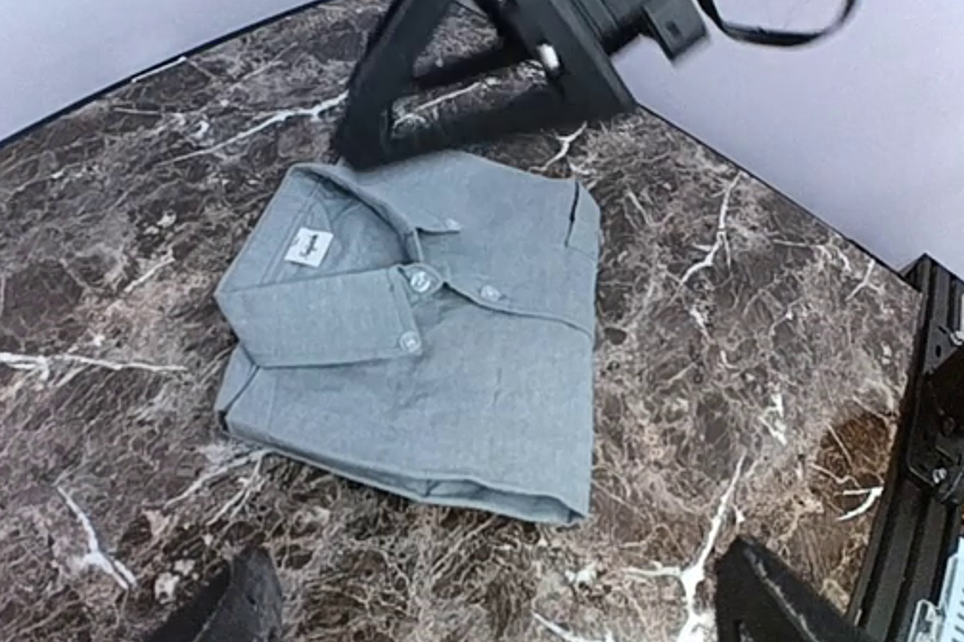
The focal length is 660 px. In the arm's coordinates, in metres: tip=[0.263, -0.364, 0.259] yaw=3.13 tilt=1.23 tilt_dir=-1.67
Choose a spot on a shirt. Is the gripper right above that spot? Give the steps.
Shirt: pixel (414, 336)
Going straight down, the gripper lands: below the picture
Gap right in the picture ≈ 0.004 m
Gap up in the picture ≈ 0.192 m
Picture right, in the arm's axes = (cos(yaw), sin(yaw)) = (cos(3.13), sin(3.13)) = (-1.000, 0.012)
Picture up, in the arm's axes = (-sin(yaw), cos(yaw)) = (-0.012, -1.000)
Move = gap right × picture right + gap up × picture up = 0.004 × (-1.000, 0.012) + 0.192 × (-0.012, -1.000) = (-0.006, -0.192) m
Goal = tip + move = (0.263, -0.364) + (-0.006, -0.192) = (0.257, -0.556) m
Distance to move = √((-0.006)² + (-0.192)²) = 0.192 m
Lined up (within 0.02 m)? 0.192 ≥ 0.02, so no
